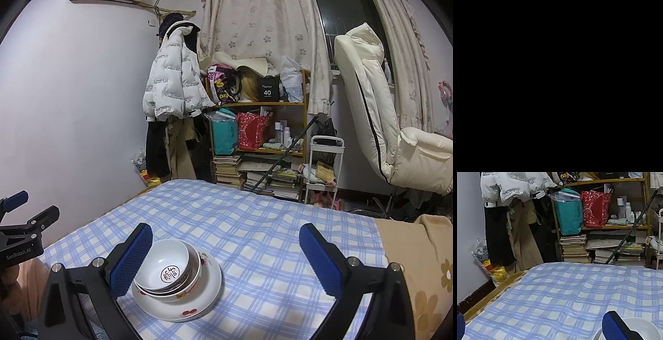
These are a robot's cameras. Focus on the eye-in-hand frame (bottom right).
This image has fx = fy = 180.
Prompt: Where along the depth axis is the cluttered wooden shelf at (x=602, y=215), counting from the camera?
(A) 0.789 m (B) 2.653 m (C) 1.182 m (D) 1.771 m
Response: C

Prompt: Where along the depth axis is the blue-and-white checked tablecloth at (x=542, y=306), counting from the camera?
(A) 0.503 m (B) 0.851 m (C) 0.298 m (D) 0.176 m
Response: A

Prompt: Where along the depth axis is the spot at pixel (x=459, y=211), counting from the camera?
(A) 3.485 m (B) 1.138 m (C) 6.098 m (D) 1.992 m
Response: B

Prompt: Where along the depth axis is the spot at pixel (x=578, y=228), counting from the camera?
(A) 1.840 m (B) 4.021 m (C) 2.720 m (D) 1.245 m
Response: D

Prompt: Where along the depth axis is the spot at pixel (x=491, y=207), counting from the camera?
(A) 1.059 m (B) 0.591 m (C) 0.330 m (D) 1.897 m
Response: A

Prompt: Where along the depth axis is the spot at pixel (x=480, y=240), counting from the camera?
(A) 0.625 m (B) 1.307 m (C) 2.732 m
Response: B

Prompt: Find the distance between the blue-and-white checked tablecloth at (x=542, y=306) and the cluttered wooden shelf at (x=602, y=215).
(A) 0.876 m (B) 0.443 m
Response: A

